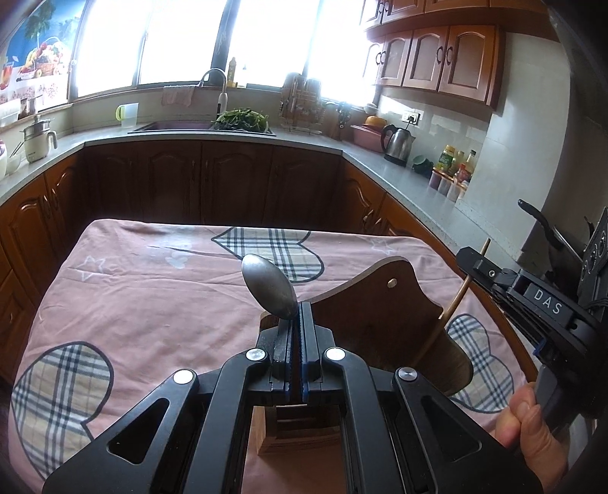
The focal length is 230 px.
Q: Checking: how far is the point at (254,53) from my camera right now?
A: 49.8 in
Q: Report the point-to-point distance between the point at (124,361) and the point at (267,377).
A: 8.8 in
Q: In this photo, does the point at (94,254) lie less than 22 in from the point the shot was taken from?
A: yes
Q: Does the camera see the point at (267,377) at a greater distance than the point at (414,355)?
A: no
